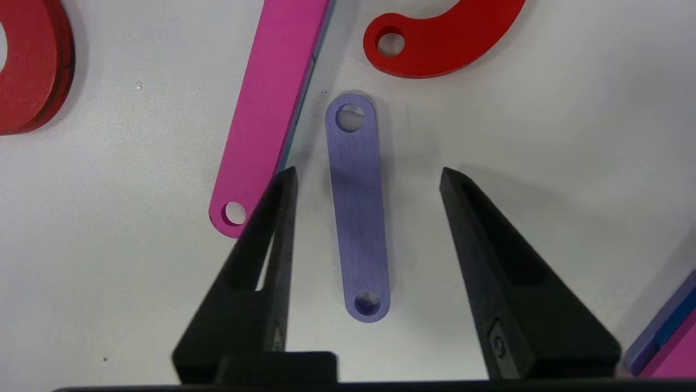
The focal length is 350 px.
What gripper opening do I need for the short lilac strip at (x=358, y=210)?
Looks like 19 millimetres.

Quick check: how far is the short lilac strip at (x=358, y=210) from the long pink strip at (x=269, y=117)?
Around 47 millimetres, point to point.

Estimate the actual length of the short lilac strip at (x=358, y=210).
I'd say 90 millimetres.

